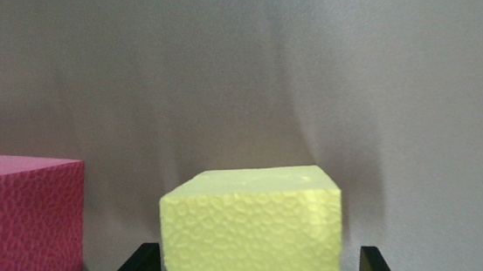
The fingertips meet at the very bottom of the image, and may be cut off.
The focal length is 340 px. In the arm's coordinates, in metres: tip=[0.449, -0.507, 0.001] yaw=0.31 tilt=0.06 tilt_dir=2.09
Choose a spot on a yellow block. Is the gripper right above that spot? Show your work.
Yellow block: at (251, 254)
Where the gripper would land: (261, 262)
Error right in the picture ~ 0.002 m
Error up in the picture ~ 0.027 m
Picture right, in the arm's axes = (cos(yaw), sin(yaw)) = (cos(0.31), sin(0.31)) = (0.952, 0.305)
Picture up, in the arm's axes = (-sin(yaw), cos(yaw)) = (-0.305, 0.952)
Move = error right * picture right + error up * picture up = 0.002 * (0.952, 0.305) + 0.027 * (-0.305, 0.952) = (-0.006, 0.026) m
Target = tip + move = (0.449, -0.507) + (-0.006, 0.026) = (0.443, -0.481) m
Length of the move = sqrt((-0.006)**2 + 0.026**2) = 0.027 m
Lined up (within 0.02 m)? 0.027 >= 0.02, so no
